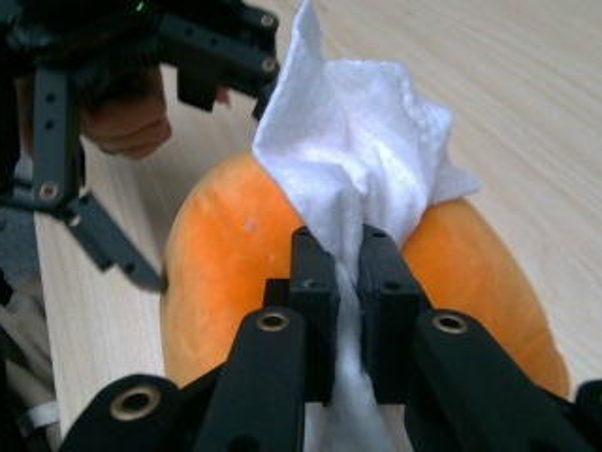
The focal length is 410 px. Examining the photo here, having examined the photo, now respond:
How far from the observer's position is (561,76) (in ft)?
0.96

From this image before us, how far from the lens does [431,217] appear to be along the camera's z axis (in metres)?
0.11

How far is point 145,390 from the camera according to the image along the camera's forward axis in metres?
0.06

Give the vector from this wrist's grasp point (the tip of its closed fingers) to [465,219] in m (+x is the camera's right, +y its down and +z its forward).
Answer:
(0.038, -0.008, 0.001)

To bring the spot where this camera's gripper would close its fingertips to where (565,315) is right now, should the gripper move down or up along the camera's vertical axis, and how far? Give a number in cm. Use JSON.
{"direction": "down", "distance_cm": 3.5}

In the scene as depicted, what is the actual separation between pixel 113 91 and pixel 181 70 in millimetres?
36

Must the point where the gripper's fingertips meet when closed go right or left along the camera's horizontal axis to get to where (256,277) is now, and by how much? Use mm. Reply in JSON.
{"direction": "left", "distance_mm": 19}

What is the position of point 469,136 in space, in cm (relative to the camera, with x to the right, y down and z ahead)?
(10.9, -5.8, 26.7)

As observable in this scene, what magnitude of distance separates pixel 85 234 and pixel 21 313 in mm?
264

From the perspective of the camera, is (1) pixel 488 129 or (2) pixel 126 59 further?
(1) pixel 488 129

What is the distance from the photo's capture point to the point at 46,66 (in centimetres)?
14.3

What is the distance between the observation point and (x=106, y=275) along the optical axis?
0.23m

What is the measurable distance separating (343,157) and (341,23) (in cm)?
31.6

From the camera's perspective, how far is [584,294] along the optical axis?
195 mm

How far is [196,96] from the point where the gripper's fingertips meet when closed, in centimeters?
10.5

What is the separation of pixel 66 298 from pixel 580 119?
13.08 inches

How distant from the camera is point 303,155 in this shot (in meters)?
0.10

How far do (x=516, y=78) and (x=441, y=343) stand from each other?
29.8 centimetres

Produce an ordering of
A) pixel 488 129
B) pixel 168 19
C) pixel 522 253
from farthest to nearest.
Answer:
1. pixel 488 129
2. pixel 522 253
3. pixel 168 19

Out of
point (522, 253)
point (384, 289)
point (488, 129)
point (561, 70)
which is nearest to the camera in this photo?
point (384, 289)

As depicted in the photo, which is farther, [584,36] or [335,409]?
[584,36]

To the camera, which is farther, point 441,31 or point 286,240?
point 441,31

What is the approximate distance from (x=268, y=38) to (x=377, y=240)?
0.12m

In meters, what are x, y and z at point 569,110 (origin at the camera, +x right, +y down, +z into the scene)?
(0.178, -0.077, 0.271)

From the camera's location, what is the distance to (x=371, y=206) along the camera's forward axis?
0.327 feet

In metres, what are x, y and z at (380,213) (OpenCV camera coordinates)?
(0.020, -0.003, 0.103)

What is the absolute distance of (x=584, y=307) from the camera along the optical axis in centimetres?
19.1
